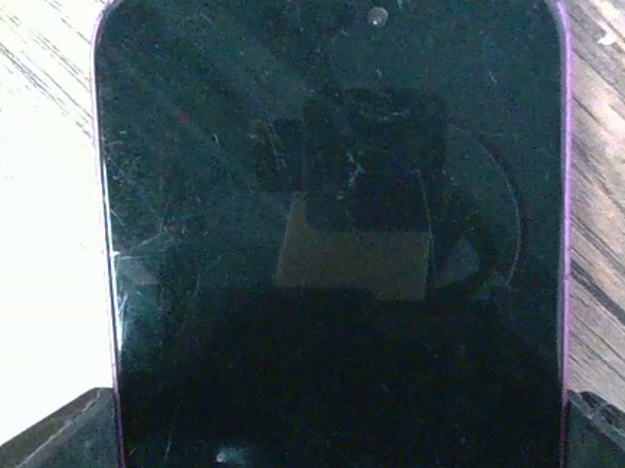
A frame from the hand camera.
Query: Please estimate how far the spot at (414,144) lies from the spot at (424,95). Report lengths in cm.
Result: 0.7 cm
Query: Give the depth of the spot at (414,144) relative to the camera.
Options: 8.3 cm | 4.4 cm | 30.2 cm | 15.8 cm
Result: 8.3 cm
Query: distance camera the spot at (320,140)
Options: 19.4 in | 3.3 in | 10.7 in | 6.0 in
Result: 3.3 in
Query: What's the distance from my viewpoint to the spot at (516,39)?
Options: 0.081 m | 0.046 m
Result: 0.081 m
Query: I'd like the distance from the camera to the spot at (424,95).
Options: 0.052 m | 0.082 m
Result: 0.082 m
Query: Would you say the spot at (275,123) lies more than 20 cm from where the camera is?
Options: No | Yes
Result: No
